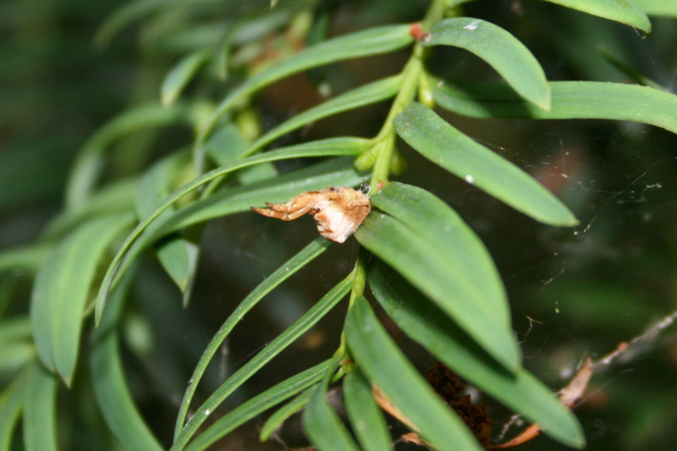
Input: How much is the distance from point [479, 376] to the narrow pointed leaf located at [217, 173]? A rough figure will do.
Output: That's roughly 2 centimeters.
Input: What distance is the narrow pointed leaf located at [217, 173] from the camera at? A rough figure will do.
Output: Roughly 6 centimeters from the viewpoint.
Input: Taking 12 centimeters as the threshold, is point [479, 376] beyond it from the camera? Reply YES or NO.
Output: NO
Input: How far does the brown camouflaged spider located at [325, 211] lie from the point of view of this shot? A rough figure will do.
Output: 6 centimeters from the camera.
